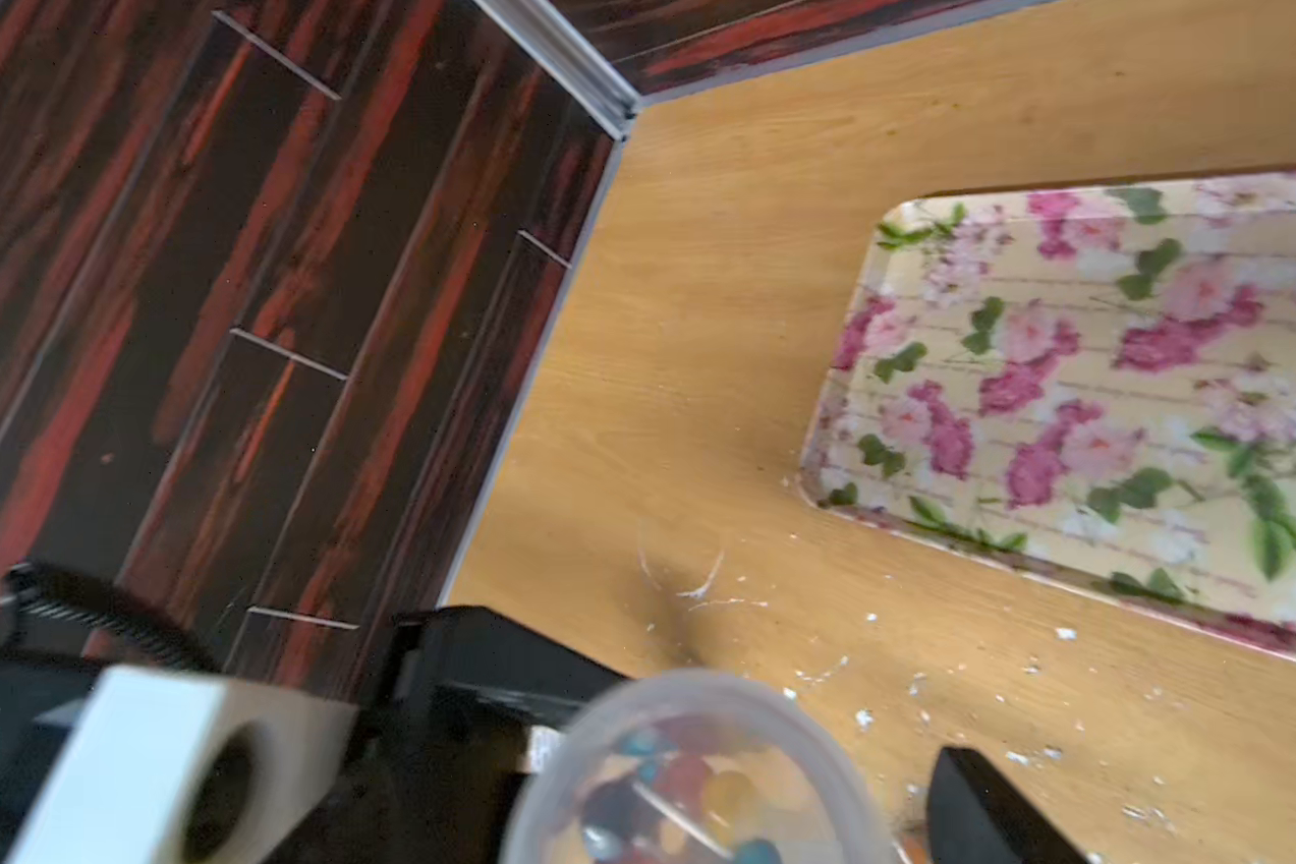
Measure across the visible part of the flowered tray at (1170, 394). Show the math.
Real size ≈ 21.3 cm
Edges: (1128, 606), (1198, 180)
Size in the image = √((1198 − 1128)² + (606 − 180)²) = 432 px
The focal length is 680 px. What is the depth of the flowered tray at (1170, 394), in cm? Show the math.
Distance from the camera = focal length × real size ÷ size in the image = 680 × 21.3 ÷ 432 = 33.5 cm
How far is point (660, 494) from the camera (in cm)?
56.3
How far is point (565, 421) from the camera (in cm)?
68.4
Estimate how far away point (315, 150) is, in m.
0.648
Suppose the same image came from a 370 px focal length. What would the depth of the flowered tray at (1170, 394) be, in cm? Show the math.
Distance from the camera = focal length × real size ÷ size in the image = 370 × 21.3 ÷ 432 = 18.2 cm
